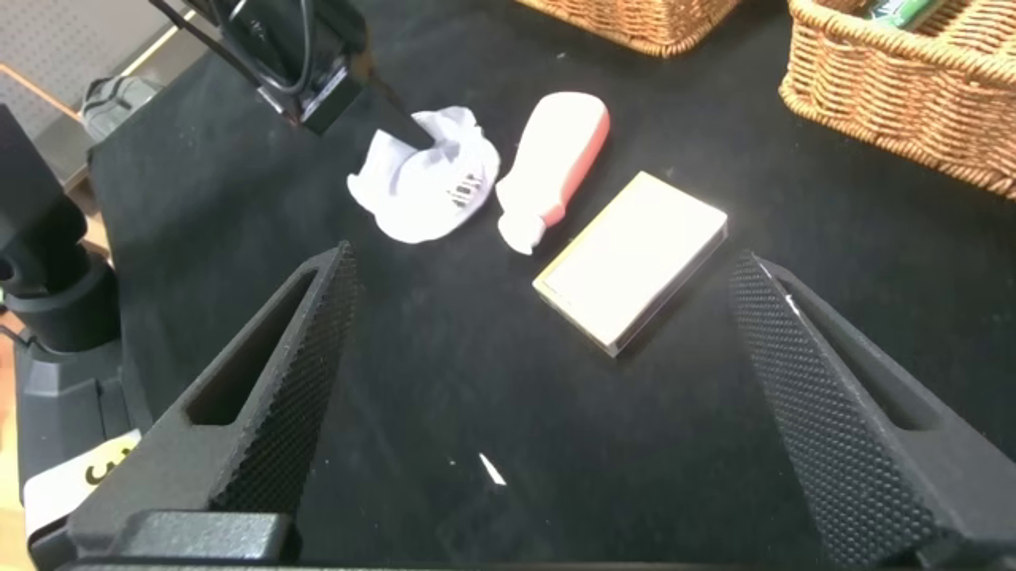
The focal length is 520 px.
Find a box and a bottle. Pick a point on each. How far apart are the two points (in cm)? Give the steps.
Box: at (632, 259), depth ≈ 28.2 cm
Bottle: at (553, 160), depth ≈ 32.5 cm
Offset in the image plane ≈ 7.6 cm
Depth offset = 32.5 - 28.2 = 4.3 cm
Total distance = sqrt(offset in the image plane^2 + depth offset^2) = sqrt(7.6^2 + 4.3^2) = 8.7 cm
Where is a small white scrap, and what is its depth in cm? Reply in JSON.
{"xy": [494, 470], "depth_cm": 27.5}
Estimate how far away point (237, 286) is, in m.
0.428
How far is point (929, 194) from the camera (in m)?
0.253
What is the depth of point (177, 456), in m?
0.073
